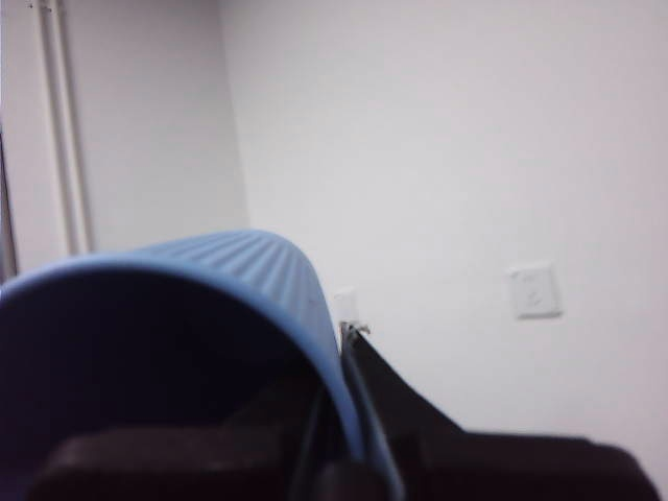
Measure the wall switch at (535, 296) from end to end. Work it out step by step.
Actual size ≈ 9.7 cm
Edges: (530, 266), (539, 318)
Size in pixels = √((539 - 530)² + (318 - 266)²) = 53 px
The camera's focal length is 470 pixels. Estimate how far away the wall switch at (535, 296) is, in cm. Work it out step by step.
Distance = focal length · actual size / size in pixels = 470 · 9.7 / 53 = 86.0 cm
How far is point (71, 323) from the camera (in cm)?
12.2
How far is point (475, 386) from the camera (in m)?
1.012
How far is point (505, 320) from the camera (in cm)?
94.5
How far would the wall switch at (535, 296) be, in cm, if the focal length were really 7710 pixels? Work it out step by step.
Distance = focal length · actual size / size in pixels = 7710 · 9.7 / 53 = 1411.1 cm
